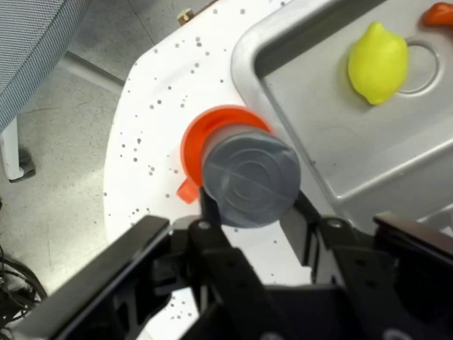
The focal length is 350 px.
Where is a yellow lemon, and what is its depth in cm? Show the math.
Location: (378, 60)
Endpoints: (354, 45), (402, 83)
Span in pixels = sqrt((402 - 354)^2 + (83 - 45)^2) = 61 px
True span ≈ 4.4 cm
Distance from the camera = focal length * true span / span in pixels = 350 * 4.4 / 61 = 25.2 cm
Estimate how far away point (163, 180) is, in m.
0.257
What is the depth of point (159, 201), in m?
0.261
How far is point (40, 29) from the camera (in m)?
0.347
